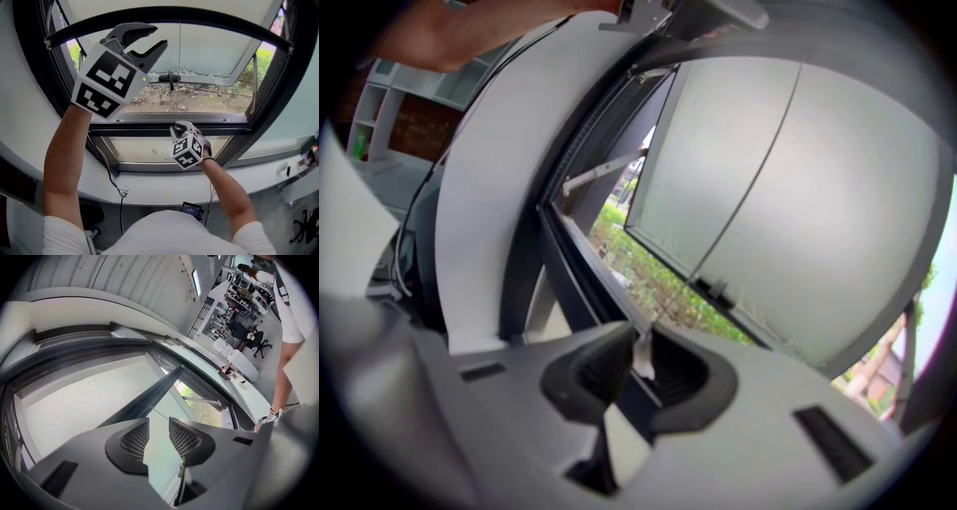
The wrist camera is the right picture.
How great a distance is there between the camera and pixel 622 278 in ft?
6.557

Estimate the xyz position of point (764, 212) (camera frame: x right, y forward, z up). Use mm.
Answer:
(288, 285, 91)

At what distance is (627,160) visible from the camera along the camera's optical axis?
0.437 m

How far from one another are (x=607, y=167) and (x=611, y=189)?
14.3cm

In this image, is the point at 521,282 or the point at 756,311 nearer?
the point at 756,311

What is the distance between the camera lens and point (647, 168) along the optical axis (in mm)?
482

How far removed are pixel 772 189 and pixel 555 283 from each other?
1.615ft

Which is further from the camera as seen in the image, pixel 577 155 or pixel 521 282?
pixel 521 282

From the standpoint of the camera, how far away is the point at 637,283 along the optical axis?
1.985 m

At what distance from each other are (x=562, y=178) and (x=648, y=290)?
1.701m

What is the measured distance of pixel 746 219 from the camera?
318 millimetres

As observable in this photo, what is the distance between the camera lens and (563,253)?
0.747ft

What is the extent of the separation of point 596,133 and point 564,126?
0.095 meters

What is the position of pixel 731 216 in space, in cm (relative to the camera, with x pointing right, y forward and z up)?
(23.0, 34.4, 8.7)

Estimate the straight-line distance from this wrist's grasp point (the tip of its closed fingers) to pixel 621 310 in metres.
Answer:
0.054

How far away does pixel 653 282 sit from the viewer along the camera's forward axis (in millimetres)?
1821

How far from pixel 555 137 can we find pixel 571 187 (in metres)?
0.154

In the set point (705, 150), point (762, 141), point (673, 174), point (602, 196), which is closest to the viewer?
point (762, 141)

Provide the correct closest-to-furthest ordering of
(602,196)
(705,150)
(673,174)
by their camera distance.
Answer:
1. (705,150)
2. (673,174)
3. (602,196)

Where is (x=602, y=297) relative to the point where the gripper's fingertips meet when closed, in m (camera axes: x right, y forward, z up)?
(-0.040, 0.069, -0.004)

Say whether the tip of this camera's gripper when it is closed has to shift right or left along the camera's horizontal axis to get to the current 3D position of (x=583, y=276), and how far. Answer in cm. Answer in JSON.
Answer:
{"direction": "left", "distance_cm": 7.3}

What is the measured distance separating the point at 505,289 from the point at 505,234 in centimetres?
22.3

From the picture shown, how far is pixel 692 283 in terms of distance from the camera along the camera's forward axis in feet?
1.329

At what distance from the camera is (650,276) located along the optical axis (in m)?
1.841

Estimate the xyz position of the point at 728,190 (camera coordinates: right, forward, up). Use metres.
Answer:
(0.224, 0.340, 0.155)

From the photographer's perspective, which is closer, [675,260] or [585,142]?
[585,142]

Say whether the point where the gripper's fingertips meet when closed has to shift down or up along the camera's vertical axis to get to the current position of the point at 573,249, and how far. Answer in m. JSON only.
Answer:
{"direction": "up", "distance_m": 0.055}
